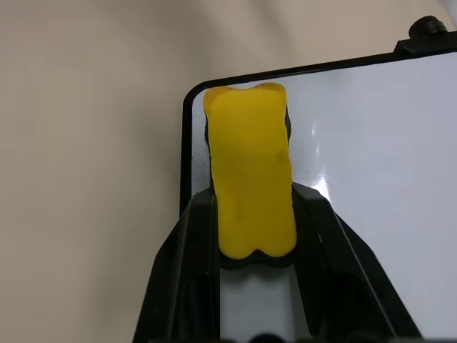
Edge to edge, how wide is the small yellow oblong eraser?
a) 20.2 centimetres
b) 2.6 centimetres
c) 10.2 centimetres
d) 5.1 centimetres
b)
